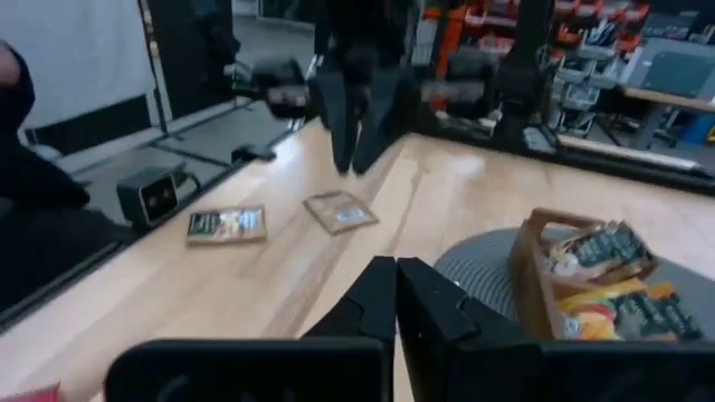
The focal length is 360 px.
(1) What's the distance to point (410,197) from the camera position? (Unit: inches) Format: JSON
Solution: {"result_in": 18.7}
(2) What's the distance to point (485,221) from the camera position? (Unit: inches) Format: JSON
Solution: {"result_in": 17.5}
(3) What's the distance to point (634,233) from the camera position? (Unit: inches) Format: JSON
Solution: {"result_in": 11.9}
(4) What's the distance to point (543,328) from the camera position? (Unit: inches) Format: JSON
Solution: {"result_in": 10.0}
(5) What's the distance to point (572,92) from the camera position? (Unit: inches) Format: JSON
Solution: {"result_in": 77.1}
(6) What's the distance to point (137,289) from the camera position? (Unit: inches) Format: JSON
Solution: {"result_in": 11.6}
